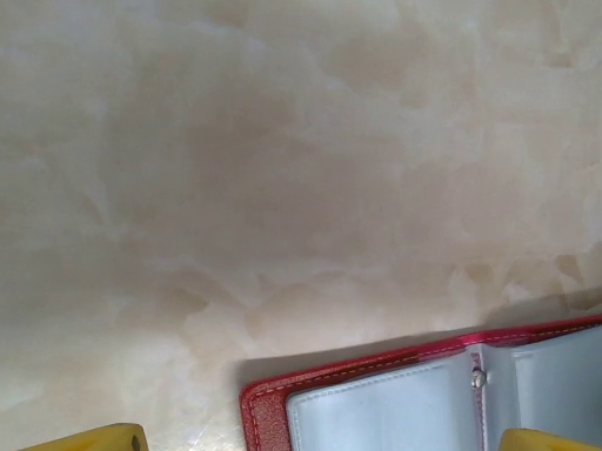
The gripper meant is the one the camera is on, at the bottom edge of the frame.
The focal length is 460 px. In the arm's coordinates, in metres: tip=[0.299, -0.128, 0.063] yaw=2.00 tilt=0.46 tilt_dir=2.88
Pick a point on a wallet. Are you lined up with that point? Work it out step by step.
Wallet: pixel (372, 450)
Spot straight below the gripper: (277, 382)
Error right in the picture ≈ 0.028 m
Error up in the picture ≈ -0.023 m
Picture right, in the arm's axes = (cos(yaw), sin(yaw)) = (cos(2.00), sin(2.00)) = (-0.416, 0.909)
Picture up, in the arm's axes = (-sin(yaw), cos(yaw)) = (-0.909, -0.416)
Move = error right × picture right + error up × picture up = 0.028 × (-0.416, 0.909) + (-0.023) × (-0.909, -0.416) = (0.009, 0.035) m
Goal = tip + move = (0.299, -0.128) + (0.009, 0.035) = (0.308, -0.093) m
Distance to move = √(0.009² + 0.035²) = 0.036 m
Lined up (within 0.02 m)? 0.036 ≥ 0.02, so no
